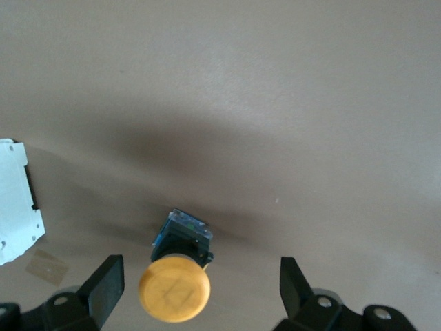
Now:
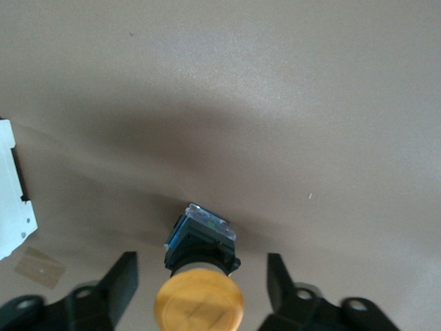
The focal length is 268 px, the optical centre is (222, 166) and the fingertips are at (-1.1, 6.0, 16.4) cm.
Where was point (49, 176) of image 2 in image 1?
[55, 188]
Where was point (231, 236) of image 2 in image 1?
[208, 235]
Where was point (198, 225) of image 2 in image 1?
[178, 226]
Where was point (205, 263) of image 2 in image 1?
[180, 254]
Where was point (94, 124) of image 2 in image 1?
[94, 143]
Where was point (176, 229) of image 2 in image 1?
[161, 230]
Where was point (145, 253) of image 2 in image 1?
[137, 252]
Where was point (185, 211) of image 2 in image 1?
[168, 215]
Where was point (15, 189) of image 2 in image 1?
[27, 199]
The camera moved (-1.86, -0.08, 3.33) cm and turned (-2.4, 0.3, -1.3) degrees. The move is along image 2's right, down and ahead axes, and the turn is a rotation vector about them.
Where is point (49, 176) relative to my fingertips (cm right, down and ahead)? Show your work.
In image 1: (55, 188)
Lens distortion: small
Corrected for the turn = (55, 188) rotated by (2.4, -0.3, 1.3) degrees = (53, 173)
Parallax in x = 53 - 49 = 4 px, too small to triangulate
Estimated depth ≈ 17.0 cm
Right of the camera = (x - centre x) × depth / focal length = (49 - 222) × 17.0 / 268 = -11.0 cm
Down from the camera = (y - centre y) × depth / focal length = (176 - 166) × 17.0 / 268 = 0.6 cm
Offset = (right, down, depth) - fingertips = (-11.0, 0.6, 17.0) - (-1.1, 6.0, 16.4) = (-9.9, -5.4, 0.6) cm
Would the fingertips close on that exact spot? no
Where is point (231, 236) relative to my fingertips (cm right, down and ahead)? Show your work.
In image 1: (208, 235)
Lens distortion: small
Corrected for the turn = (208, 235) rotated by (2.4, -0.3, 1.3) degrees = (205, 223)
Parallax in x = 205 - 231 = -26 px
Pixels from centre = 205 - 222 = -17 px
Depth = (focal length × move right - pixels from centre × move ahead) / parallax = (268 × (-1.86) - (-17) × 3.33) / (-26) = (-498.48 - (-56.61)) / (-26) = -441.87 / (-26) = 17.0 cm
Right of the camera = (x - centre x) × depth / focal length = (231 - 222) × 17.0 / 268 = 0.6 cm
Down from the camera = (y - centre y) × depth / focal length = (236 - 166) × 17.0 / 268 = 4.4 cm
Offset = (right, down, depth) - fingertips = (0.6, 4.4, 17.0) - (-1.1, 6.0, 16.4) = (1.7, -1.6, 0.6) cm
Would the fingertips close on that exact spot? maybe
